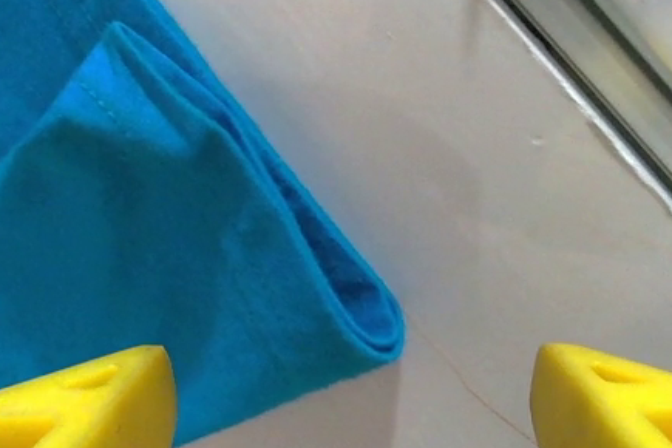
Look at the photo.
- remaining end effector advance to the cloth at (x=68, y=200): 4.6 centimeters
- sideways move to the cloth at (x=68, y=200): left 6.2 centimeters
